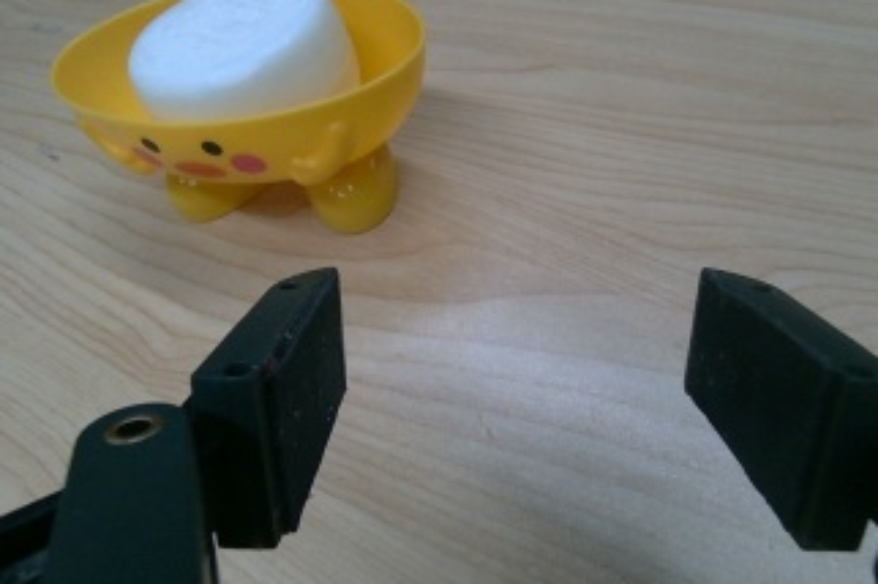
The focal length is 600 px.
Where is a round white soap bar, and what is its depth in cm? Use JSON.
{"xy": [241, 53], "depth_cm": 16.2}
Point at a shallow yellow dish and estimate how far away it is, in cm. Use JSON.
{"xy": [314, 146], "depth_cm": 16.5}
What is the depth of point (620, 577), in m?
0.132
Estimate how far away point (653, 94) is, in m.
0.221
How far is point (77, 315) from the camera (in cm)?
20.4
